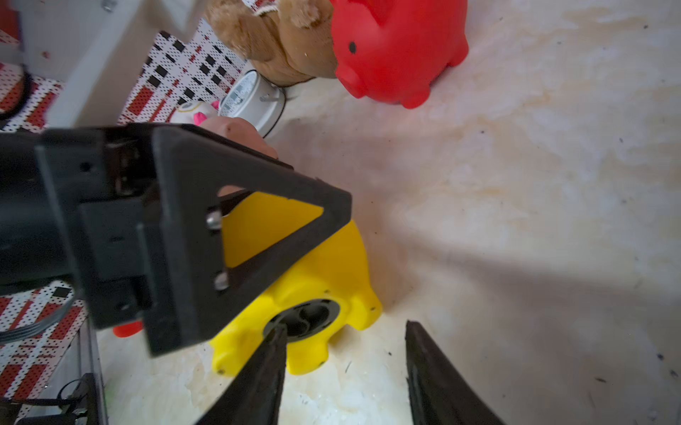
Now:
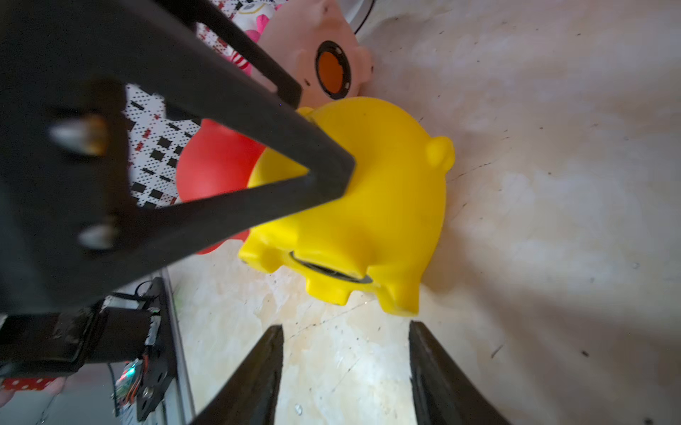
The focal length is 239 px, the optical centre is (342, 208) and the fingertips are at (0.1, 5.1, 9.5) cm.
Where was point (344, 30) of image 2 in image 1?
[251, 137]
